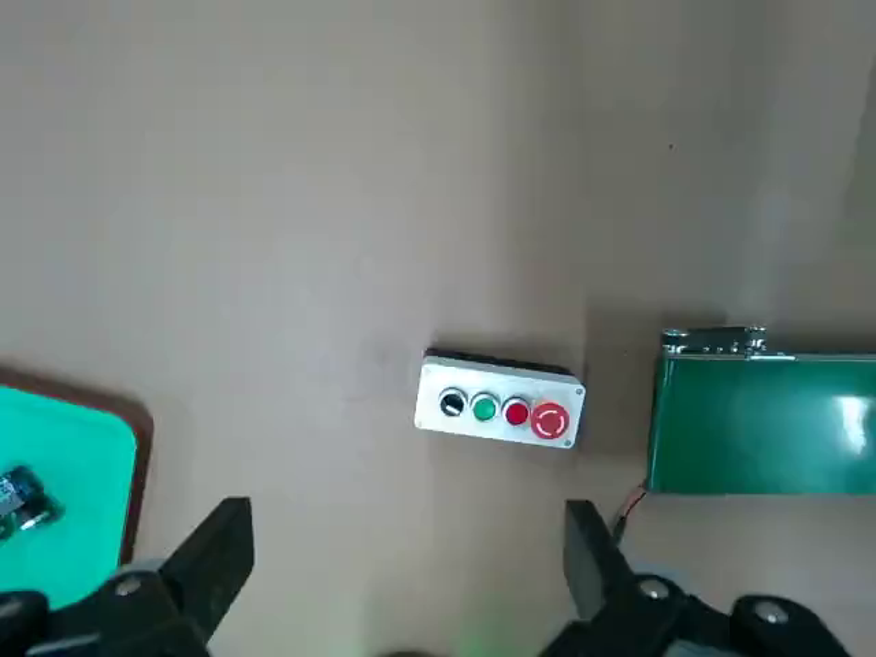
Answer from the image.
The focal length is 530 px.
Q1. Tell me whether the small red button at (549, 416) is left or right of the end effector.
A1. I'd say right.

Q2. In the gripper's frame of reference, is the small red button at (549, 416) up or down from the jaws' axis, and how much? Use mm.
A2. The gripper should go 79 mm down.

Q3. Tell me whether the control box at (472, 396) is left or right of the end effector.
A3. I'd say right.

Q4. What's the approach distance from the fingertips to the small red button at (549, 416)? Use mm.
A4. Approx. 378 mm.

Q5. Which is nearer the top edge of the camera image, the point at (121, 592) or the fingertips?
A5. The fingertips are closer to the top edge than the point at (121, 592).

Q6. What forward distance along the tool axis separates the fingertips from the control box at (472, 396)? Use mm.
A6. The control box at (472, 396): 389 mm.

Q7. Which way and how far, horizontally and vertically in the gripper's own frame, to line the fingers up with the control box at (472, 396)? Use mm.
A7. You'd move 35 mm right and 61 mm down.

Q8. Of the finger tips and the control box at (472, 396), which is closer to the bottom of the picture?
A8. The finger tips are nearer the bottom of the picture than the control box at (472, 396).

